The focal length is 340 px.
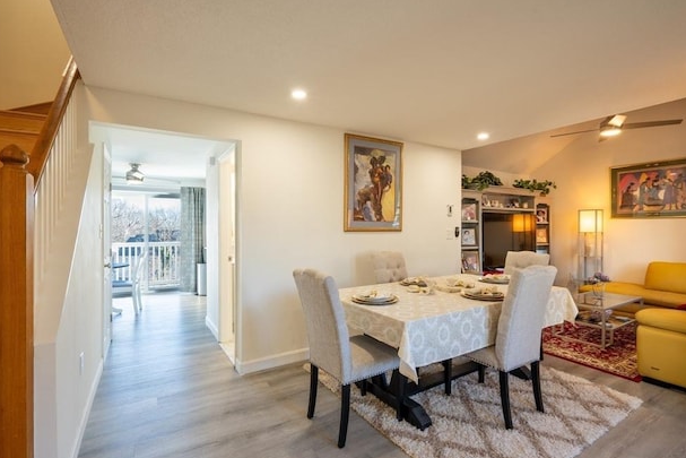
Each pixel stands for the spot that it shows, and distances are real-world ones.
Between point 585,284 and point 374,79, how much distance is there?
17.3 feet

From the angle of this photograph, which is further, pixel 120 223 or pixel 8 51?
pixel 120 223

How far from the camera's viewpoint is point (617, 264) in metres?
5.61

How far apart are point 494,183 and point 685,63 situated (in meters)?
3.08

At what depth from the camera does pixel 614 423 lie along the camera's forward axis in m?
2.27

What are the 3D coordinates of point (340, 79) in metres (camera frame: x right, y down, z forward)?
(-0.02, -1.08, 2.48)

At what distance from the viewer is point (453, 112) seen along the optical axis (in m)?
3.22

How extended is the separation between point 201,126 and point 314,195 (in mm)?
1226

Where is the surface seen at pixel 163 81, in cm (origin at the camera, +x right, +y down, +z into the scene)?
(-130, -106, 246)

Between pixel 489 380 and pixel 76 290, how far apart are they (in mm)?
3104

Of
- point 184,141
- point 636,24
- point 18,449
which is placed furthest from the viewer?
point 184,141

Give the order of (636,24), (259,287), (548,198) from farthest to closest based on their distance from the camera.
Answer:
(548,198), (259,287), (636,24)

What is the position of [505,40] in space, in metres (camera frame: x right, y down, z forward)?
(0.93, -1.08, 1.97)

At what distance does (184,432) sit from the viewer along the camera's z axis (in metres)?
2.18

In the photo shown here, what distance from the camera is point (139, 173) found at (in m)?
5.42

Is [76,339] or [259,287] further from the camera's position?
[259,287]

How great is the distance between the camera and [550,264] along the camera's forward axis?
6.53 m

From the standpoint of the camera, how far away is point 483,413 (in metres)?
2.38

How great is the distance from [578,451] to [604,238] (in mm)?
4934

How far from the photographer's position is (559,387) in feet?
9.02

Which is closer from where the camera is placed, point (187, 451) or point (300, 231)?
point (187, 451)

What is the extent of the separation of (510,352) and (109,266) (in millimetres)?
3940

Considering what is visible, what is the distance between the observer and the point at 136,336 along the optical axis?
4077 millimetres
